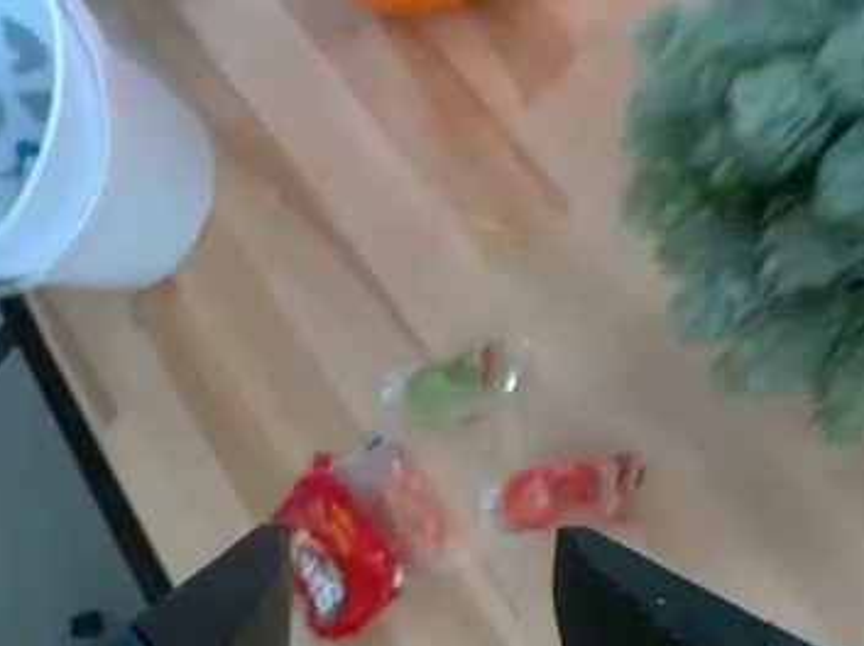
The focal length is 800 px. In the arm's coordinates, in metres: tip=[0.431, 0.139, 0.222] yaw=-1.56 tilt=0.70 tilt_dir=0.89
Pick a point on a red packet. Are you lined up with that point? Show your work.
Red packet: pixel (336, 551)
Going straight down, the gripper lands at: (722, 517)
Gap right in the image ≈ -0.155 m
Gap up in the image ≈ -0.017 m
Image right, in the arm's axes = (cos(yaw), sin(yaw)) = (cos(-1.56), sin(-1.56)) = (0.011, -1.000)
Image up, in the arm's axes = (-sin(yaw), cos(yaw)) = (1.000, 0.011)
Move = gap right × image right + gap up × image up = -0.155 × (0.011, -1.000) + (-0.017) × (1.000, 0.011) = (-0.019, 0.155) m
Target = tip + move = (0.431, 0.139) + (-0.019, 0.155) = (0.412, 0.294) m
Distance to move = √((-0.019)² + 0.155²) = 0.156 m
Lined up (within 0.02 m)? 0.156 ≥ 0.02, so no
